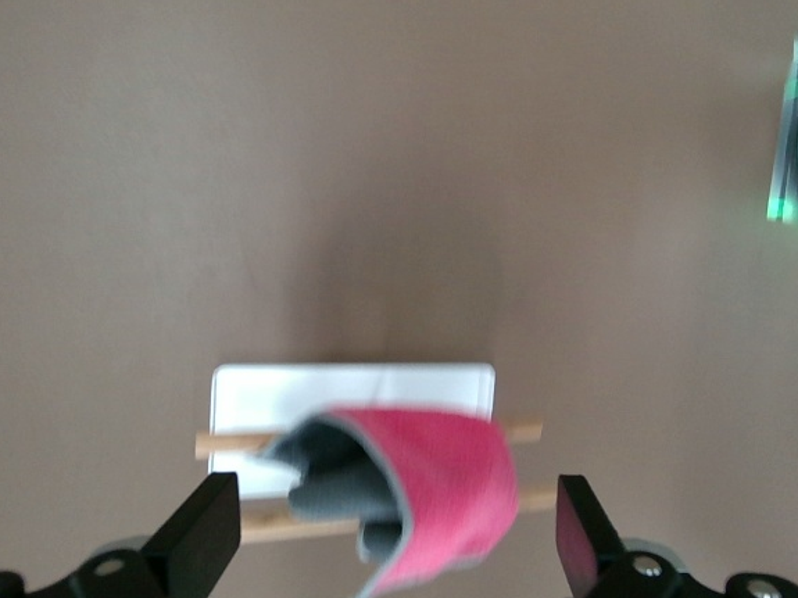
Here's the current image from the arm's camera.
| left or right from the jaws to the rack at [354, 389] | left |
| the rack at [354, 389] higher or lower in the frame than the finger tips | higher |
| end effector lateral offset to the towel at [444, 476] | 1.5 cm right |
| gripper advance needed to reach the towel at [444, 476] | 11.1 cm |
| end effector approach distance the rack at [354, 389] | 27.7 cm |
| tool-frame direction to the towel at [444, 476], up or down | down |
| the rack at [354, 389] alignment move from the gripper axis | 5.6 cm left and 5.2 cm down |
